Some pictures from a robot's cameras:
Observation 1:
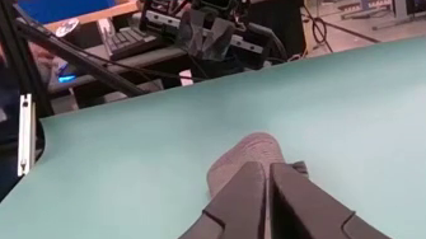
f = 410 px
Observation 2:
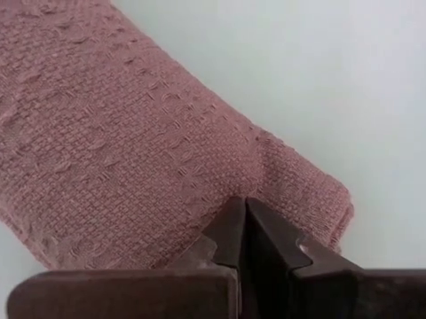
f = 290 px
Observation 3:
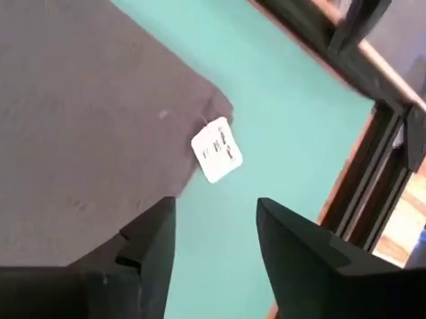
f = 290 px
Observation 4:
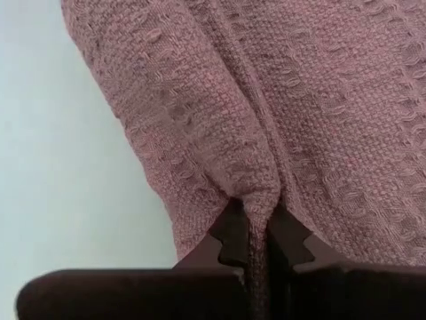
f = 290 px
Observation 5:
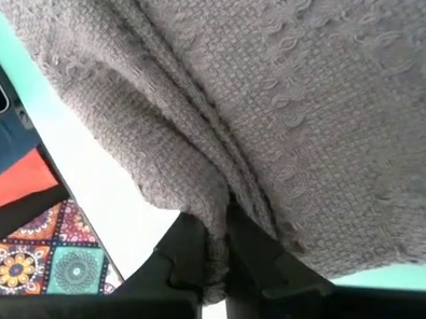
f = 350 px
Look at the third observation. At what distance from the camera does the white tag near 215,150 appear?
0.240 meters

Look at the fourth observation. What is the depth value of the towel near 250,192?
0.097 meters

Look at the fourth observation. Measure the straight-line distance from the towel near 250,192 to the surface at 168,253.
0.056 meters

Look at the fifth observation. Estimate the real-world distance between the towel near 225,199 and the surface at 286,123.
0.029 meters

